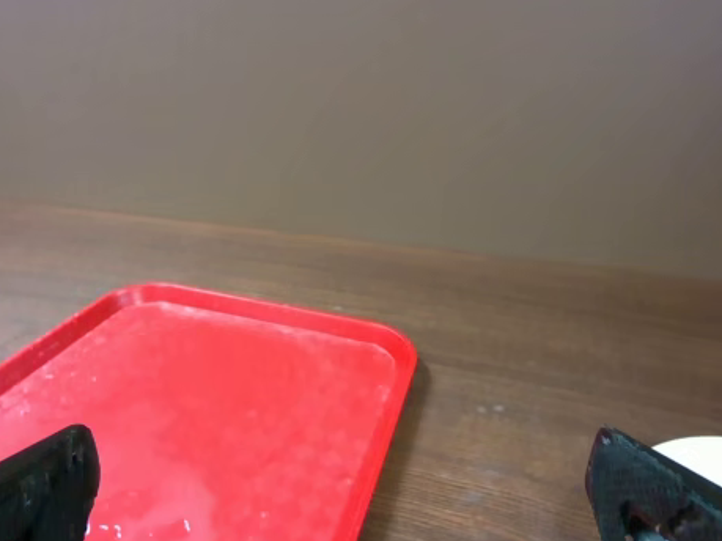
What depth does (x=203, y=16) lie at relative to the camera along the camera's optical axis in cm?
56.1

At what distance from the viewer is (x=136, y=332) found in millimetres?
440

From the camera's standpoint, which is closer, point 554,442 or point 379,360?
point 554,442

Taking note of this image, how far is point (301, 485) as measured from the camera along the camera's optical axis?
1.000 ft

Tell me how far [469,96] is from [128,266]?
413 millimetres

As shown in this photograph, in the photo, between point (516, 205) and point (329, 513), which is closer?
point (329, 513)

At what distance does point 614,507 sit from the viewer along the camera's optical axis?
0.089m

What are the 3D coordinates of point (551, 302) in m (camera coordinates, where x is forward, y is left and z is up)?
(0.513, -0.188, -0.032)

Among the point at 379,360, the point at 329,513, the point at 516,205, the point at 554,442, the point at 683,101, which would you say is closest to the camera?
the point at 329,513

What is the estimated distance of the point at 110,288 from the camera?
1.679 ft

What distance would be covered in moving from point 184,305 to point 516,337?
1.007 feet

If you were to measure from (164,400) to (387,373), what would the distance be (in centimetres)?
16.7

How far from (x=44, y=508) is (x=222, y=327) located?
0.379m

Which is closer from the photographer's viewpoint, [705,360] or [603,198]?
[705,360]

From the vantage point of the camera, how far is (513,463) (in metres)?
0.329

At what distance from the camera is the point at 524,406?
1.237 feet

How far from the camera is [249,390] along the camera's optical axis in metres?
0.378

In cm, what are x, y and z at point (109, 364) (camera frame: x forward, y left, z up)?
(39.9, 20.1, -7.5)

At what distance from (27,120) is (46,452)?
2.515ft

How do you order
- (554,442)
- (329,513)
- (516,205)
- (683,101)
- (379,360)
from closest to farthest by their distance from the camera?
1. (329,513)
2. (554,442)
3. (379,360)
4. (683,101)
5. (516,205)

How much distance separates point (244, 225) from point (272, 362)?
0.304 meters

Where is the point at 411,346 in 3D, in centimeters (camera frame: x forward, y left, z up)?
(41.2, -4.0, -6.1)

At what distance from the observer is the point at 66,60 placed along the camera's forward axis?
0.626m
